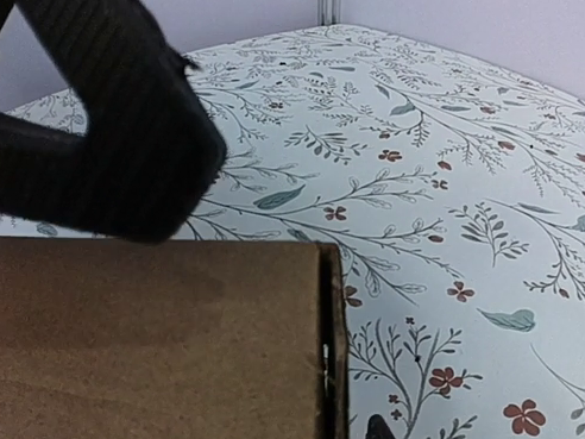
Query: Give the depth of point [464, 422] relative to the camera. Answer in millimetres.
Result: 126
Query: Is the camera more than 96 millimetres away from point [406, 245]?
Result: Yes
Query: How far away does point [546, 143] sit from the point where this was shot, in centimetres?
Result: 29.9
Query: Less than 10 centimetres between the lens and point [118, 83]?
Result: Yes
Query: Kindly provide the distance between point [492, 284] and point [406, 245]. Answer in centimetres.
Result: 5.0
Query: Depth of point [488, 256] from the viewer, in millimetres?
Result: 195
